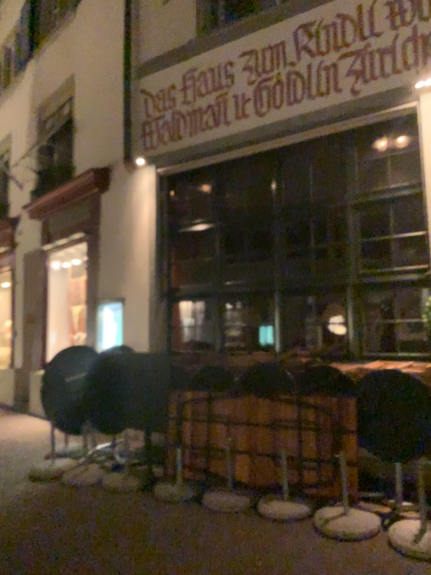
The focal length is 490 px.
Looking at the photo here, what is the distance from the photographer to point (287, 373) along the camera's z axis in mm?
4203

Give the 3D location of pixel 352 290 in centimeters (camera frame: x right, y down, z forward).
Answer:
(138, 9, 488)

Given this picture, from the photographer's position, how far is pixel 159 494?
4.13m

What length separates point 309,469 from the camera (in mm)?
3842

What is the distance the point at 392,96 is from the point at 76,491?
4635 mm

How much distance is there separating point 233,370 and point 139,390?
1043 mm

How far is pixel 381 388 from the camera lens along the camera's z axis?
3.75 meters

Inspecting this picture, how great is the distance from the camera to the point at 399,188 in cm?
467

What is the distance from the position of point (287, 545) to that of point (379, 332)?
2260mm

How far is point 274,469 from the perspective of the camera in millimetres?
3982

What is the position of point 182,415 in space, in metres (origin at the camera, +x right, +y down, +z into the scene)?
(-0.30, 1.25, 4.52)

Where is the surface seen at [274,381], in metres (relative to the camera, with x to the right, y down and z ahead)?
(0.51, 0.86, 4.18)

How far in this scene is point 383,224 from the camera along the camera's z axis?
4.76 meters

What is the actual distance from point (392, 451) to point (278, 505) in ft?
3.13

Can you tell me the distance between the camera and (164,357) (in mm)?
4898

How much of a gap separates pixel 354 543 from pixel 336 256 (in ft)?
8.85

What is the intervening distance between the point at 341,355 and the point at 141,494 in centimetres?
225

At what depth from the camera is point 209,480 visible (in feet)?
13.9
